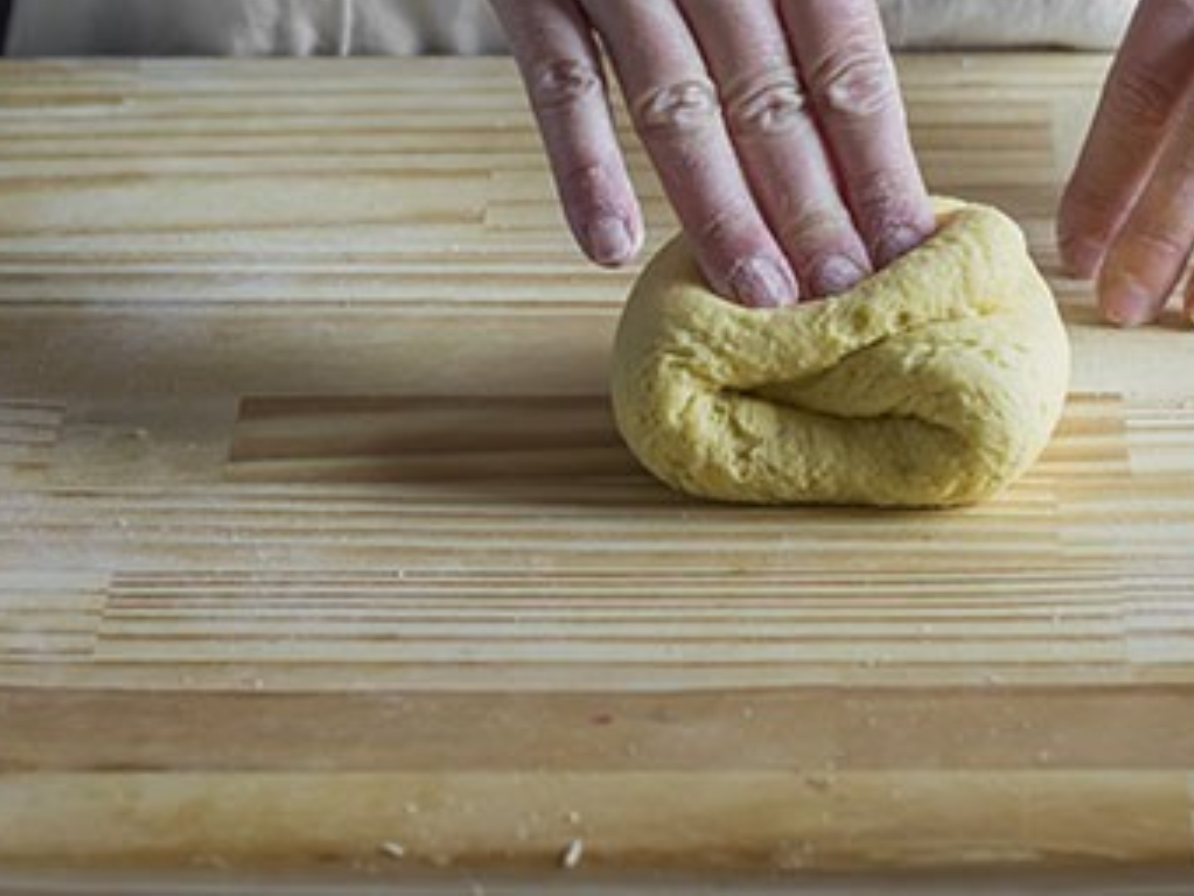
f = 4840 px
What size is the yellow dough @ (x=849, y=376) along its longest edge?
I'd say 120mm.

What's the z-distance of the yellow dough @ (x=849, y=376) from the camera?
Roughly 1272mm from the viewpoint.

